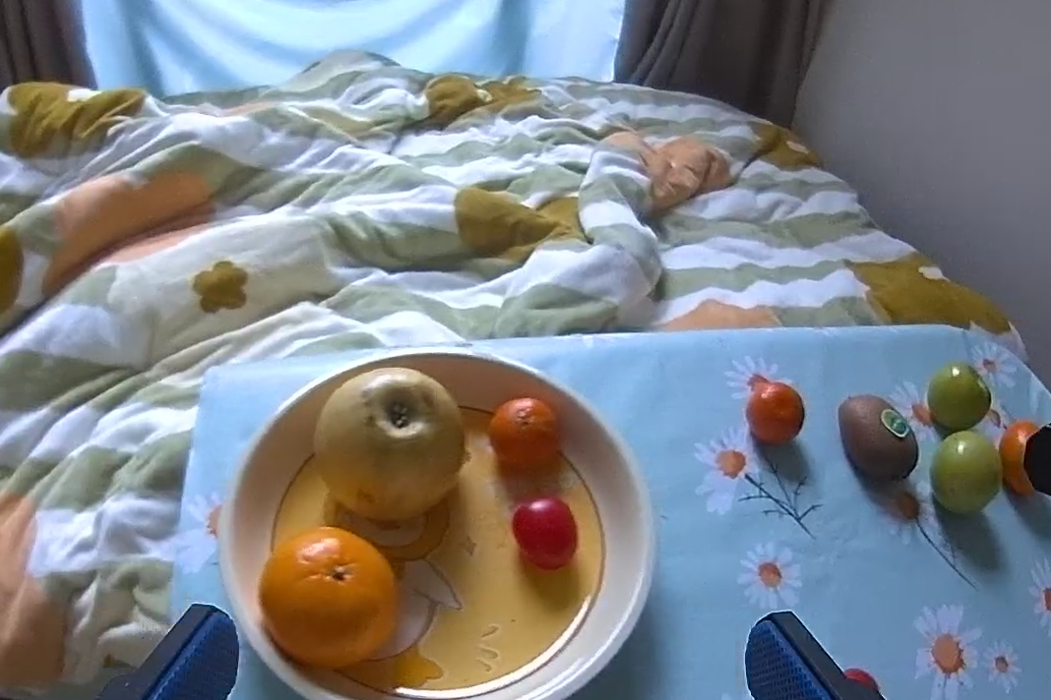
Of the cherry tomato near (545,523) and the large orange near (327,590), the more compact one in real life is the cherry tomato.
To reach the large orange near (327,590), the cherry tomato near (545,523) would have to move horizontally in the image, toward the left.
